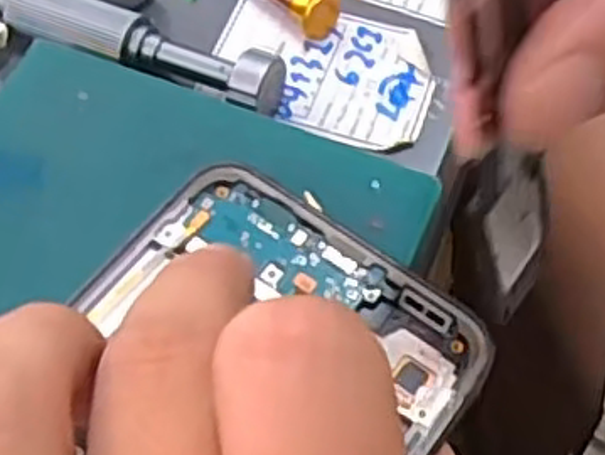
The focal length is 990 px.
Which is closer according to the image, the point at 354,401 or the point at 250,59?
the point at 354,401

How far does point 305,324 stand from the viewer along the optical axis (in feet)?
0.426

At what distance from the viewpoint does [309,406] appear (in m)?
0.126

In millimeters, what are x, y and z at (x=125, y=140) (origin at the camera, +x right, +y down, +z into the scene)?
(-41, -20, 236)

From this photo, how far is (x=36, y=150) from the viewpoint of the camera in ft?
0.772

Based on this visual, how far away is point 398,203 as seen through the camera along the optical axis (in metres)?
0.223

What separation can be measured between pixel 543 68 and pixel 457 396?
0.074 meters

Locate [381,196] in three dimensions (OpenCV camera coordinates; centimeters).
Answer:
(1.8, -0.7, 22.4)

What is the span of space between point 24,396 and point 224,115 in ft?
0.378

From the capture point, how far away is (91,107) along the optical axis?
240 millimetres

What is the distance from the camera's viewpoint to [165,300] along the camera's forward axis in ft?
0.520

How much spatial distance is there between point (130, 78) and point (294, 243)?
0.063m

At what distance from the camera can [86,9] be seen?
259mm

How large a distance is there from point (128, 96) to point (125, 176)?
0.071 ft

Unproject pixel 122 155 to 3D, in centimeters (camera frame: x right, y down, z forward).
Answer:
(-4.1, -1.7, 23.4)

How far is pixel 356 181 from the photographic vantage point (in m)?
0.227

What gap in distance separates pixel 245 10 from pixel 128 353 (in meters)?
0.149

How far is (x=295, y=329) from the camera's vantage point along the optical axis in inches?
5.11
